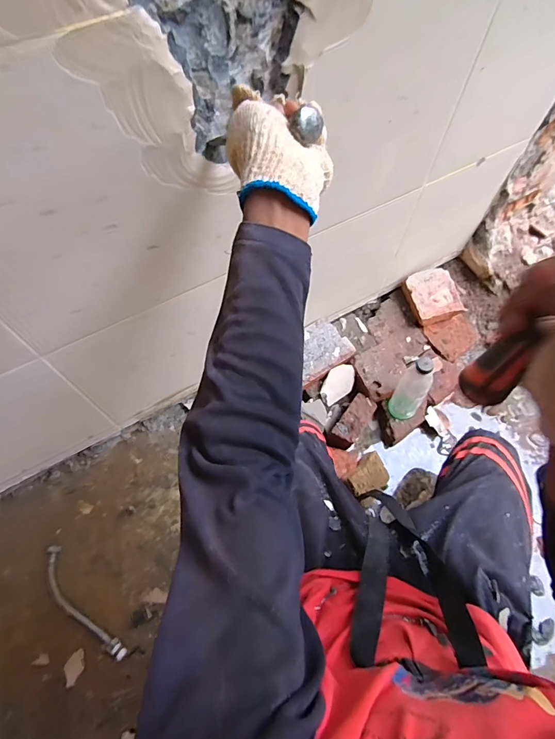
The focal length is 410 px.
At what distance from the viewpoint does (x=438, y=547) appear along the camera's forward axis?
0.58 metres

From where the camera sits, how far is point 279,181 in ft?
0.98

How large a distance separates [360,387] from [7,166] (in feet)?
2.26

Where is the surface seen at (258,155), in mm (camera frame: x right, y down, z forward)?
(-14, -159, 301)

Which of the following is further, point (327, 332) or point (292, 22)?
point (327, 332)

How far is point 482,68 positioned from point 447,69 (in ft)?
0.23

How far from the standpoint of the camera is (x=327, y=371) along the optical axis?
857 mm

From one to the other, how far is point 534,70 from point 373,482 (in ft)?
2.36

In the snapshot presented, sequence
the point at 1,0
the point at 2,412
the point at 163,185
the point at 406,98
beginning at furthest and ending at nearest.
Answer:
the point at 2,412
the point at 406,98
the point at 163,185
the point at 1,0

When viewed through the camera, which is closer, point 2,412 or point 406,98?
point 406,98

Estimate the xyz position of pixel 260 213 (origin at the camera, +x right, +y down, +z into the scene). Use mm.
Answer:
(-13, -119, 310)

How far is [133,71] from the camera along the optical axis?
13.25 inches

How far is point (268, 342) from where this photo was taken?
0.31m

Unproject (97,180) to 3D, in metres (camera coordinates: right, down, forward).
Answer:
(-0.175, -0.184, 0.394)

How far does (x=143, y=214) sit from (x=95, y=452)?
563 millimetres

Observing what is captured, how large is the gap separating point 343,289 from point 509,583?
579mm

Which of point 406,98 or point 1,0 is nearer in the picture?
point 1,0

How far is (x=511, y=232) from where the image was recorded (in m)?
0.98

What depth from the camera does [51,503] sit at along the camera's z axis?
0.81 meters

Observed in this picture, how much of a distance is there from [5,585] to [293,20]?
95.4 cm

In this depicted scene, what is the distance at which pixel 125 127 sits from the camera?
36.7 cm

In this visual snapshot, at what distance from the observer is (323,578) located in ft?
1.70

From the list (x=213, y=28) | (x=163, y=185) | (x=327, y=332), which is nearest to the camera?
(x=213, y=28)
